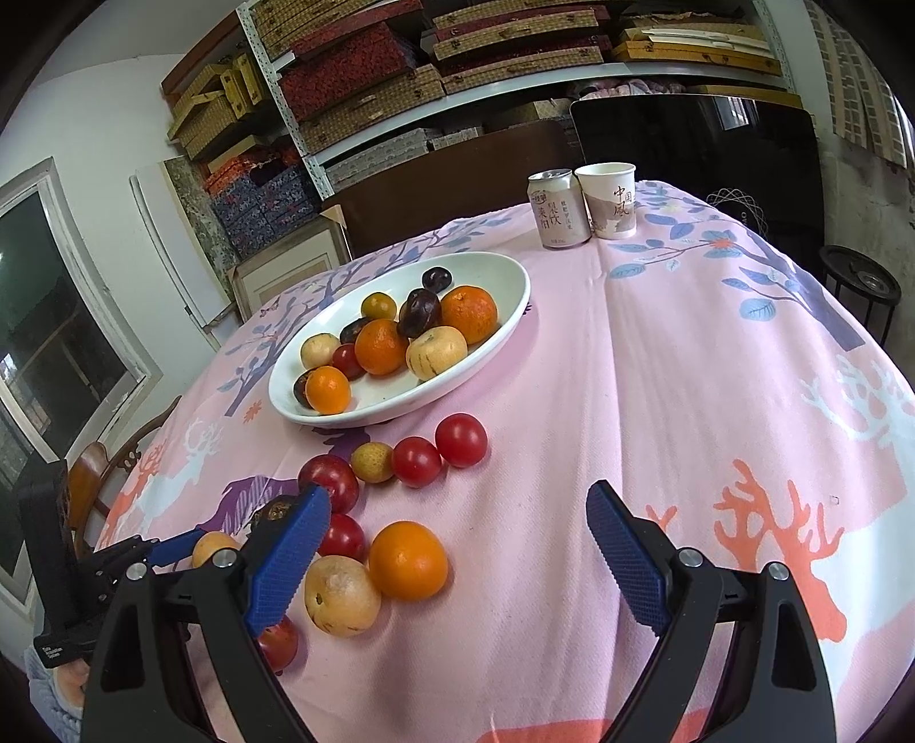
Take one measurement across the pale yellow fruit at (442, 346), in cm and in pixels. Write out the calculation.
Actual size ≈ 4.3 cm
Edge pixels: (408, 367), (462, 334)
Size in pixels = √((462 − 408)² + (367 − 334)²) = 63 px
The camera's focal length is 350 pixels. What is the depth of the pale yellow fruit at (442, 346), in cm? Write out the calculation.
Depth = focal length × actual size / size in pixels = 350 × 4.3 / 63 = 23.9 cm
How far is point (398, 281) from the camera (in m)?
0.404
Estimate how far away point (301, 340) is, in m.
0.359
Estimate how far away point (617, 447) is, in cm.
17.2
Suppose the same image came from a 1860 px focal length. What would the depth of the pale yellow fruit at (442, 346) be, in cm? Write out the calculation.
Depth = focal length × actual size / size in pixels = 1860 × 4.3 / 63 = 127.0 cm
